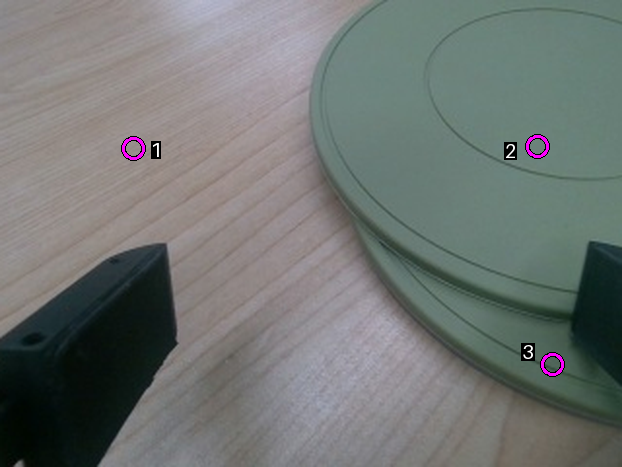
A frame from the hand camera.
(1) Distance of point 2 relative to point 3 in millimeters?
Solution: 57 mm
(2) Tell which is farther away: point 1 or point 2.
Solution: point 1
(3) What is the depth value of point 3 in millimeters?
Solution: 83 mm
